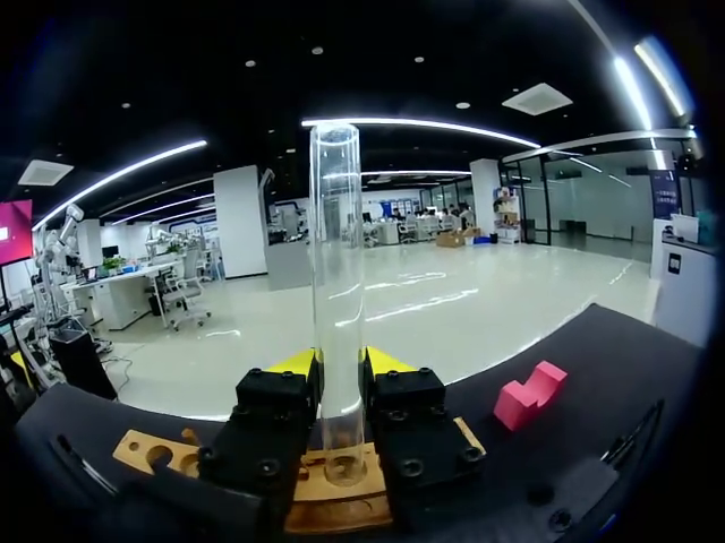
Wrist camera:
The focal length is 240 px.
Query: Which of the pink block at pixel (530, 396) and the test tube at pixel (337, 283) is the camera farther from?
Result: pink block
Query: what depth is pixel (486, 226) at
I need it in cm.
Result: 535.3
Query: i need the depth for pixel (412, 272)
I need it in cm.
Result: 386.0
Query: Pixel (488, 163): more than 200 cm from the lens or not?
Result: Yes.
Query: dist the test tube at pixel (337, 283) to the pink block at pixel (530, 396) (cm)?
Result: 22.4
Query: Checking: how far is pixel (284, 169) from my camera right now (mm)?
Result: 5040
